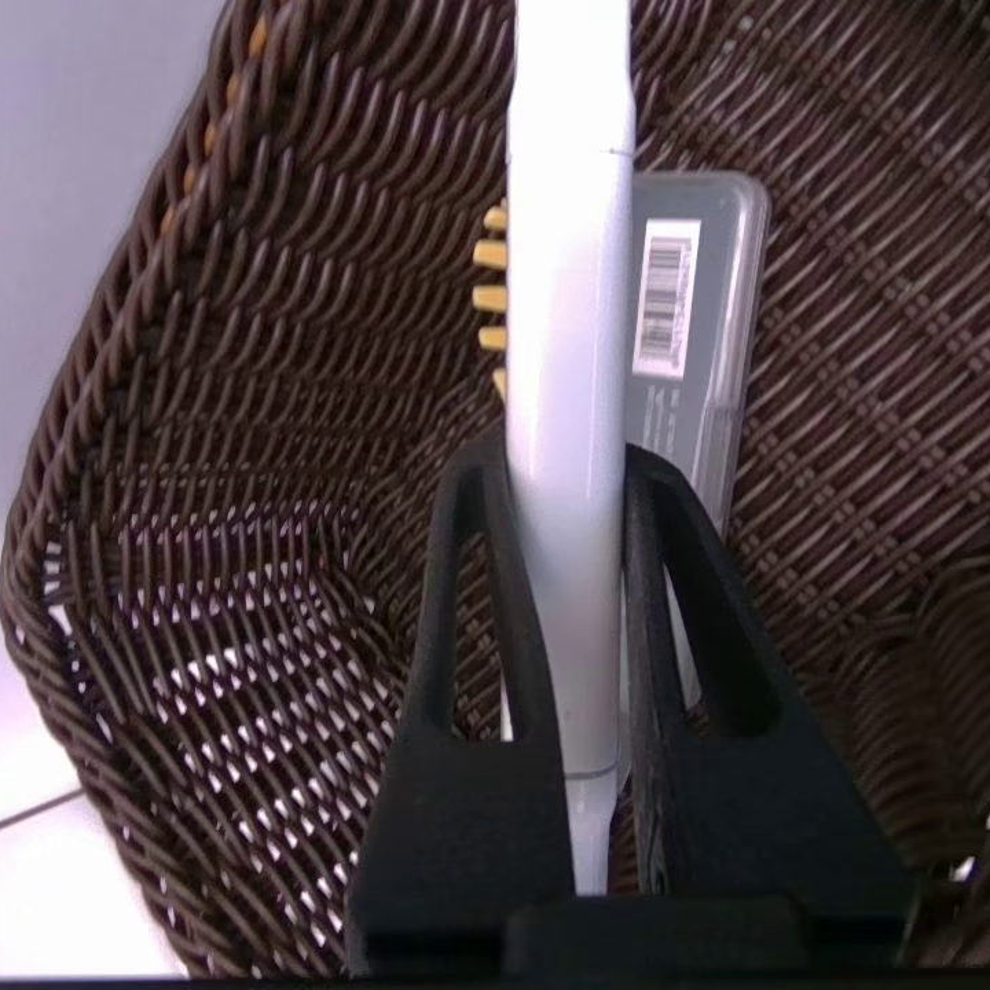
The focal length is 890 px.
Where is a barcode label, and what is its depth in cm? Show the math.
Position in the image: (668, 256)
Opposite edges: (656, 375), (673, 220)
Span in the image = √((673 − 656)² + (375 − 220)²) = 156 px
Physical span ≈ 3.5 cm
Depth = focal length × physical span / span in the image = 890 × 3.5 / 156 = 20.0 cm
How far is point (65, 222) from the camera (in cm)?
18.5
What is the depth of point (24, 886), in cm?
41.0
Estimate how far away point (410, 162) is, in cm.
19.0
